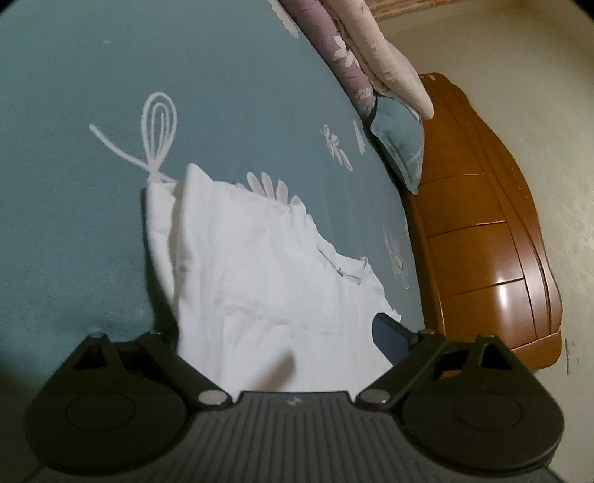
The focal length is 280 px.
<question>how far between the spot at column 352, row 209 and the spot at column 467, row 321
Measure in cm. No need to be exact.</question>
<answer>77 cm</answer>
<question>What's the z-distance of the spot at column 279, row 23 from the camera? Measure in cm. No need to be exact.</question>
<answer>43 cm</answer>
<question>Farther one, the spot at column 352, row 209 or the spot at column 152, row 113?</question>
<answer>The spot at column 352, row 209</answer>
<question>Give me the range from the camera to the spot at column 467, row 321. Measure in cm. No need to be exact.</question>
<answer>88 cm</answer>
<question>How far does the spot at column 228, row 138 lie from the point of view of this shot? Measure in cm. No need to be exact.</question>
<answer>19 cm</answer>
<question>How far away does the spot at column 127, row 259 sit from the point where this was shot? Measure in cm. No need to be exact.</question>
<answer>10 cm</answer>
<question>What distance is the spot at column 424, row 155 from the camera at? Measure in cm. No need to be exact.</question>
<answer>118 cm</answer>
